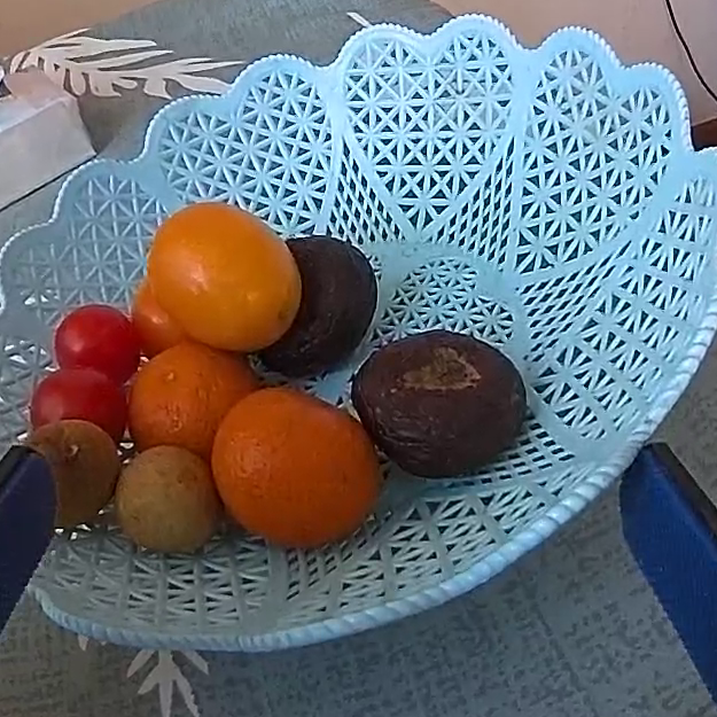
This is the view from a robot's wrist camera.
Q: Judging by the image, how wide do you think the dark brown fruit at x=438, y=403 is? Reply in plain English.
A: In reality, the dark brown fruit at x=438, y=403 is 0.04 m wide.
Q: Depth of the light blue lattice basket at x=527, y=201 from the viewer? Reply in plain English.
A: The distance between the lens and the light blue lattice basket at x=527, y=201 is 0.22 m.
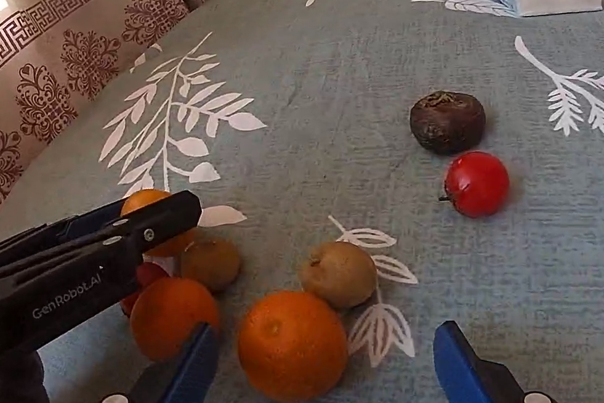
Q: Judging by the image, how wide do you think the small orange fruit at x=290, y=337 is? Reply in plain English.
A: In reality, the small orange fruit at x=290, y=337 is 0.04 m wide.
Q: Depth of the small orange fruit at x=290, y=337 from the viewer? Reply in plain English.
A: The distance between the lens and the small orange fruit at x=290, y=337 is 0.12 m.
